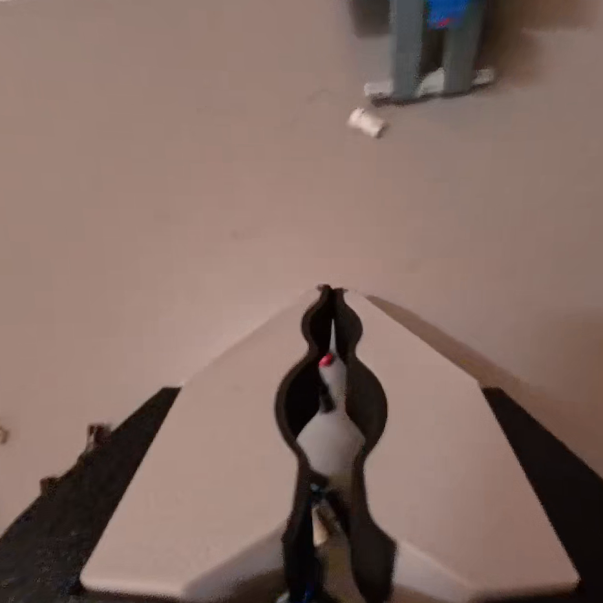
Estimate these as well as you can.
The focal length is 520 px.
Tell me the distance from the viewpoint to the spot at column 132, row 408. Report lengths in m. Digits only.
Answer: 0.180
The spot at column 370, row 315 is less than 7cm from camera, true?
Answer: no
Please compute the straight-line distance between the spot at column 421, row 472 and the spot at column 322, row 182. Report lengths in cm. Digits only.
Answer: 11.8
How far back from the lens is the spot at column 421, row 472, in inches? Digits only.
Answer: 3.0
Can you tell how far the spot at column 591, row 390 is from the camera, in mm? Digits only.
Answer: 147
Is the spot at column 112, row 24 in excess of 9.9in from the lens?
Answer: no
